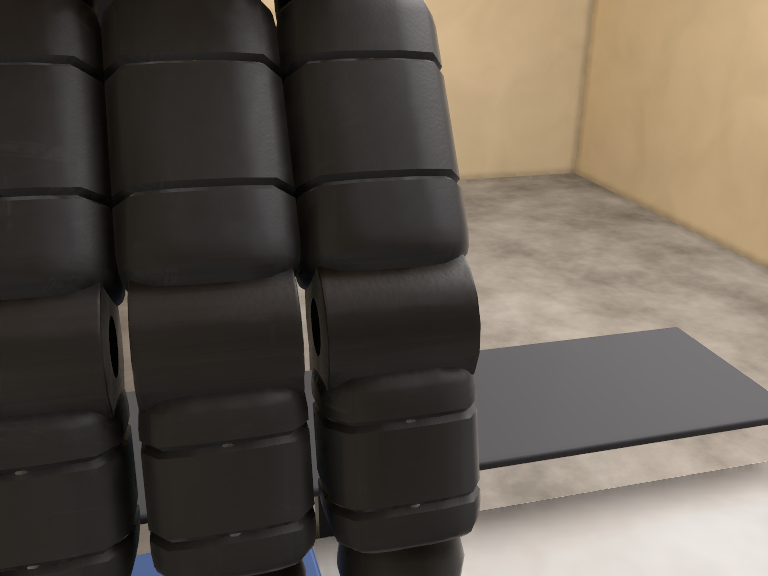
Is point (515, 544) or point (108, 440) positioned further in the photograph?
point (515, 544)

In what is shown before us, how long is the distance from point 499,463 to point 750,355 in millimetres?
2025

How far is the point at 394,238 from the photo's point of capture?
114mm

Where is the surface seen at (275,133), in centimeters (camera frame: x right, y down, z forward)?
(-1.7, -2.4, 11.6)

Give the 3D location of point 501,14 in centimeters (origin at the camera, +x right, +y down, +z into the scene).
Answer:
(58.6, -136.5, 364.7)

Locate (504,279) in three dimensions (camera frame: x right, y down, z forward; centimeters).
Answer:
(43.4, -3.1, 263.0)

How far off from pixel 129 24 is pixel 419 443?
0.080 m

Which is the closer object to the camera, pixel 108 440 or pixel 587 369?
pixel 108 440

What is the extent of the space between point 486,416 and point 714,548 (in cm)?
12.1

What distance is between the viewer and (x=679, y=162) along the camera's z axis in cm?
318.7

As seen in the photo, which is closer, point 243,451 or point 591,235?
point 243,451

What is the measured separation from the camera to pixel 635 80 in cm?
344.7

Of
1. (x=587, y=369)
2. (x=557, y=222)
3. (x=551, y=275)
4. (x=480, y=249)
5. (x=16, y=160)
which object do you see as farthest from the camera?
(x=557, y=222)

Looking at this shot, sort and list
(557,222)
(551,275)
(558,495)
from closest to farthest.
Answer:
1. (558,495)
2. (551,275)
3. (557,222)

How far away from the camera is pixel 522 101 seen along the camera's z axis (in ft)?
12.629

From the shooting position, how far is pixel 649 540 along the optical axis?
33.9 centimetres

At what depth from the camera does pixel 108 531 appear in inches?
4.22

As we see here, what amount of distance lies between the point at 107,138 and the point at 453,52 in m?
3.747

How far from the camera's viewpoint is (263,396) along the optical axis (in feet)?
0.361

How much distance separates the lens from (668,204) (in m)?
3.290

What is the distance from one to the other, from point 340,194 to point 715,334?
2.354 m

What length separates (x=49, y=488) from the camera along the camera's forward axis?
0.103 meters

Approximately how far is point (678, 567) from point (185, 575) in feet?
0.916
